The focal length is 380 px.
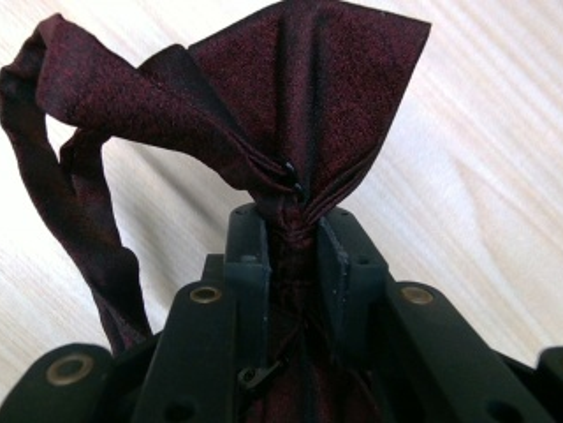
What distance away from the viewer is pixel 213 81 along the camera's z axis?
88 millimetres

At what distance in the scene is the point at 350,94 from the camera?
0.087 meters

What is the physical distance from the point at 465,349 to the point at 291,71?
6.4cm

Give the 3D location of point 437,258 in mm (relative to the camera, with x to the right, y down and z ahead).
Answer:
(67, 20, 171)

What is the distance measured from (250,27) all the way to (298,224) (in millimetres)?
47

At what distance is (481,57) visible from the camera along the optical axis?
17.2 centimetres

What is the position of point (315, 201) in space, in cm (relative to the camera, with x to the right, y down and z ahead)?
(0.8, -0.2, 9.4)

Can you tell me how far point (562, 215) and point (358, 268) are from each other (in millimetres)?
152

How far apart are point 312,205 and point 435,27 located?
0.122 m

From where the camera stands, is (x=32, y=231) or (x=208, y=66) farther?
(x=32, y=231)

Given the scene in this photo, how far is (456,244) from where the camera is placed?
0.564ft

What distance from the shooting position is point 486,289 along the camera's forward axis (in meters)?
0.175

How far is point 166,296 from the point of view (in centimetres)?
15.4

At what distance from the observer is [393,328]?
69 mm

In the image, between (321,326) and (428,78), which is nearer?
(321,326)

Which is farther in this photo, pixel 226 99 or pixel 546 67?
pixel 546 67

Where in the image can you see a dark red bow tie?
(296,97)

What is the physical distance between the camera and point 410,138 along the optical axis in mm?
168
